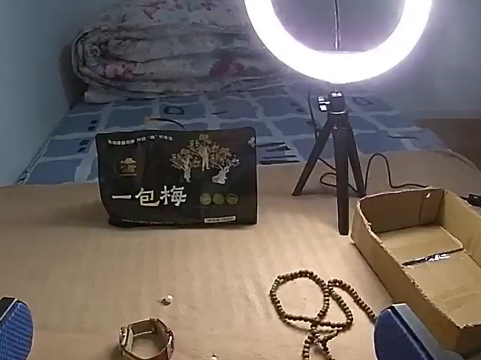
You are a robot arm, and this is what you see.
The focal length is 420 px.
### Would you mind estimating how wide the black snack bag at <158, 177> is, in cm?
About 14 cm.

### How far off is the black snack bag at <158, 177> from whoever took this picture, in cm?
About 61 cm.

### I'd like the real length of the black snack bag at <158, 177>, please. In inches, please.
About 9 in.

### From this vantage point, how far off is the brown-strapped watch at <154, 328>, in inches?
About 17 in.

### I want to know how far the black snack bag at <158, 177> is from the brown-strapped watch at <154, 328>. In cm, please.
About 24 cm.

